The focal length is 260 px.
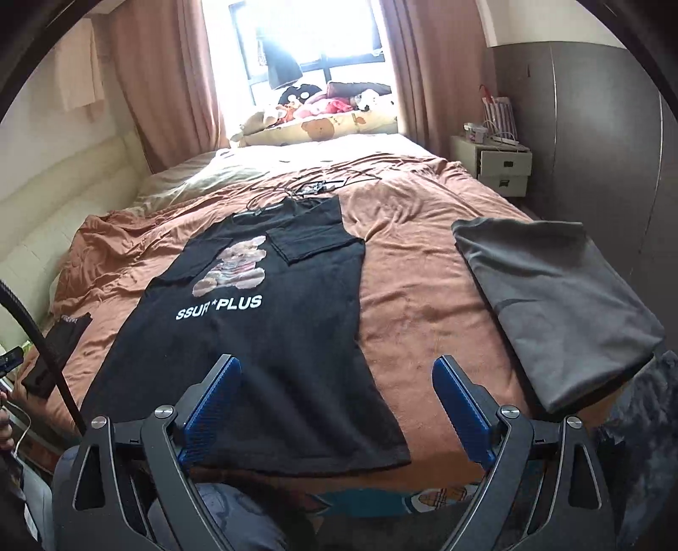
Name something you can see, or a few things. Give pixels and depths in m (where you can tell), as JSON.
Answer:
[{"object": "nightstand", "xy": [496, 165], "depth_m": 1.298}, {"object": "folded grey garment", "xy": [559, 305]}]

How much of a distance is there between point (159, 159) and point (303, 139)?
109.6 cm

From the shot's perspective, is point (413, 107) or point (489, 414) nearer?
point (489, 414)

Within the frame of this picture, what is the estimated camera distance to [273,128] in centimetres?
154.9

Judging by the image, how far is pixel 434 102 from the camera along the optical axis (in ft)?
4.437

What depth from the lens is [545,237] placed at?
305 mm

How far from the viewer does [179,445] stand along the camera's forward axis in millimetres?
60

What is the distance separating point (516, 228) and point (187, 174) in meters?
1.585

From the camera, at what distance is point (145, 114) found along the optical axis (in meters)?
1.310

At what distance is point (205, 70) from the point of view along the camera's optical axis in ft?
3.973

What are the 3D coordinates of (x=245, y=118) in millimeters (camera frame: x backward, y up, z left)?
(-1490, 1126, 618)

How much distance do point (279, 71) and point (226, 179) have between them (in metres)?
0.971

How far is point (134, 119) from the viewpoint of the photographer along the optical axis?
1.291 meters

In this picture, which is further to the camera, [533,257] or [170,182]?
[170,182]

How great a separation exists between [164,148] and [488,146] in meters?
2.193

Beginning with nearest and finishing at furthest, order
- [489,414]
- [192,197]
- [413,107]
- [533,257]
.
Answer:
[489,414], [533,257], [192,197], [413,107]

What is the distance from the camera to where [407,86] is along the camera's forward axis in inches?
52.69

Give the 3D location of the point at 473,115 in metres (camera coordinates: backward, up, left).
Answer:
(-1.372, 1.142, -0.921)
